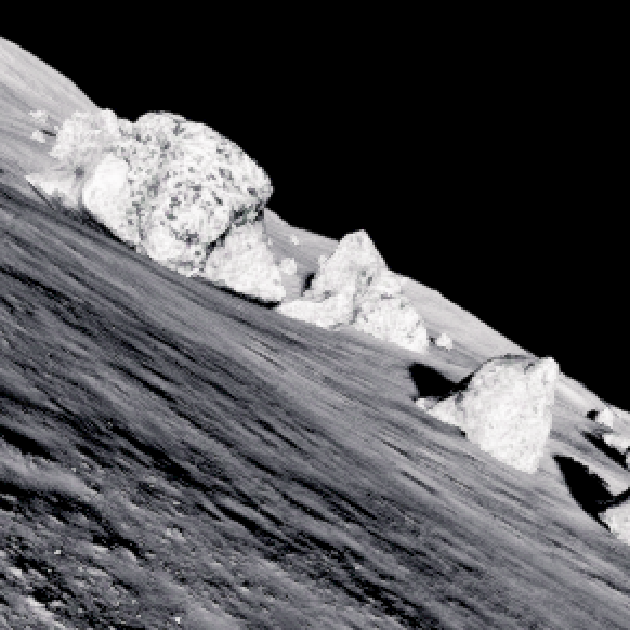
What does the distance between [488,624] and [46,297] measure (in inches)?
363

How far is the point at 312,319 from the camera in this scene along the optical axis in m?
45.4

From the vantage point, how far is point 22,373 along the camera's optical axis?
8359mm

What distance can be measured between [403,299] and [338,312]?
8797 mm

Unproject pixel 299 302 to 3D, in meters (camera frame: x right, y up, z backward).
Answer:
(-0.61, 0.68, -45.21)

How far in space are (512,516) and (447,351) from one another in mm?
40959

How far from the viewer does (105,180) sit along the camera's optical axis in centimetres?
3676

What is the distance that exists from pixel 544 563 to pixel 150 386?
9.90 meters

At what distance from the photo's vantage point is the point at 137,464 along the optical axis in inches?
294

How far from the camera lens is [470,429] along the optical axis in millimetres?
27669

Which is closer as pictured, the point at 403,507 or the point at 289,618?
the point at 289,618

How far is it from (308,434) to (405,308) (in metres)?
37.8

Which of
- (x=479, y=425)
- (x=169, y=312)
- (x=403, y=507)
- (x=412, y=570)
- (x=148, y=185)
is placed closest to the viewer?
(x=412, y=570)

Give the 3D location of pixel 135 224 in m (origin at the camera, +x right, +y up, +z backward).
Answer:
(-8.60, 4.40, -36.97)

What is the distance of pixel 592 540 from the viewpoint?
2126cm

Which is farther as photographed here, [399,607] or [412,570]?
[412,570]

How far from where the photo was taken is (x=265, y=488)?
9.27m

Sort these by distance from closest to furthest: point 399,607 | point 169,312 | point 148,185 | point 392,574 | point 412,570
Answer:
point 399,607, point 392,574, point 412,570, point 169,312, point 148,185

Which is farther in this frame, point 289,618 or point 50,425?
point 50,425

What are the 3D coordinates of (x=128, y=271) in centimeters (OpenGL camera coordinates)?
(-591, 133, -2442)

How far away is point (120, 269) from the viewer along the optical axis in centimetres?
2364

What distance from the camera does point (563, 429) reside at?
139ft

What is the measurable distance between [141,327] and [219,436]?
19.1 ft
